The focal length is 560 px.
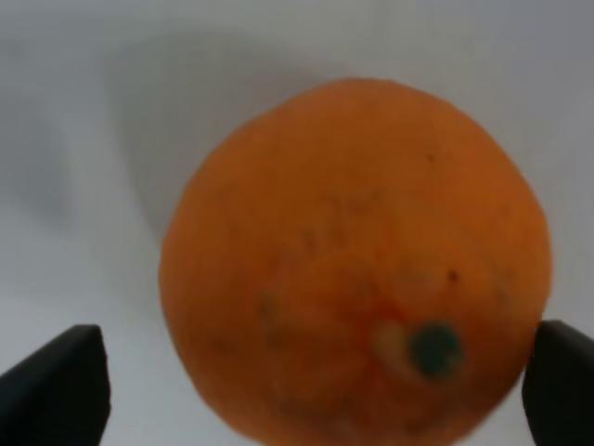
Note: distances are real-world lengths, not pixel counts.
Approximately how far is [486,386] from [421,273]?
0.02m

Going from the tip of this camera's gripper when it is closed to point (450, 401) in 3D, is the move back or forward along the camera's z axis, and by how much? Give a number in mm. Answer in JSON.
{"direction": "back", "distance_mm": 27}

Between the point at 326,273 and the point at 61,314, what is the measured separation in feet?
0.32

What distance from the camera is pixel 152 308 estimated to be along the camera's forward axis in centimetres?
15.9

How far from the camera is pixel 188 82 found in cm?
14.8

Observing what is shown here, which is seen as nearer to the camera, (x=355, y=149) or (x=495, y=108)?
(x=355, y=149)

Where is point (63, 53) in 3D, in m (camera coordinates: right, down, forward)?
(-0.061, -0.044, 0.146)

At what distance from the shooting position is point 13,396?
0.09 metres

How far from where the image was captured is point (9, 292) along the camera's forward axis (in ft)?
0.51

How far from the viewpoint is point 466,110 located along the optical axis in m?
0.15

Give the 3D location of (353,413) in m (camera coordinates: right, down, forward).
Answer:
(0.009, 0.032, 0.096)

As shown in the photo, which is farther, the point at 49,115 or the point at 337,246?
the point at 49,115

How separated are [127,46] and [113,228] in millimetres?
48

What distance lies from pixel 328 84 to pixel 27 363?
8.9cm

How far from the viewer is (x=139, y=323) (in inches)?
6.28

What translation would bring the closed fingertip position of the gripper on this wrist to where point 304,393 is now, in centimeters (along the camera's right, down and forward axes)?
(-0.3, -0.2, -2.8)

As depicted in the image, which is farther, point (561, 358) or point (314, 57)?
point (314, 57)

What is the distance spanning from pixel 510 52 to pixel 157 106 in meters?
0.09

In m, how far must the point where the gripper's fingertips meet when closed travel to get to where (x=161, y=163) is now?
0.07

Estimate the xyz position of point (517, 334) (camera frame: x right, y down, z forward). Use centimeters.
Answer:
(3.9, 2.0, 10.2)

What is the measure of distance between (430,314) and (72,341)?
2.56 inches

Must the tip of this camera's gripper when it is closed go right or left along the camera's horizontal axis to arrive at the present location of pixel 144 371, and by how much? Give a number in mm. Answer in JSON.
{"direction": "left", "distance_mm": 49}

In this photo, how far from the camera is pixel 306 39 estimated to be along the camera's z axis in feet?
0.48

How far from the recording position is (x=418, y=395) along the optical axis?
95 millimetres

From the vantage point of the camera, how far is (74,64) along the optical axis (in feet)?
0.48
